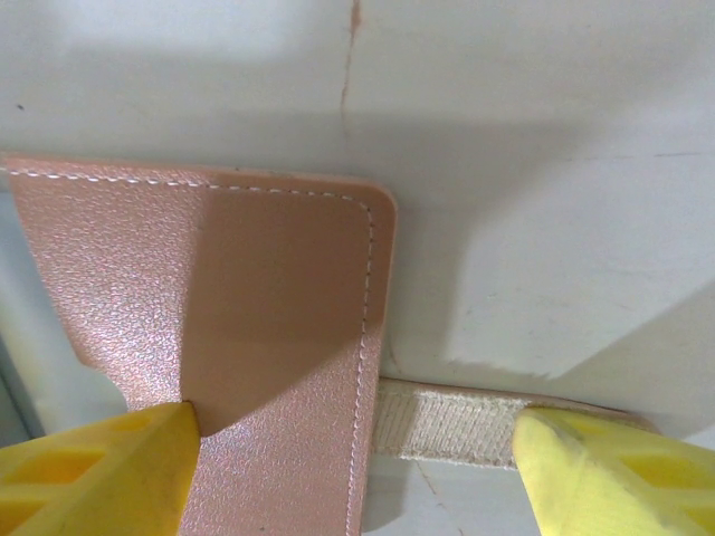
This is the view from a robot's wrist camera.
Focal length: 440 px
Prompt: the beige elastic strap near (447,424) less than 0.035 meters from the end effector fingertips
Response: yes

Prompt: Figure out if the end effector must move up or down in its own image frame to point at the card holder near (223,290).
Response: up

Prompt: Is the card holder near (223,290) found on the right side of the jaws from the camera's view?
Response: no

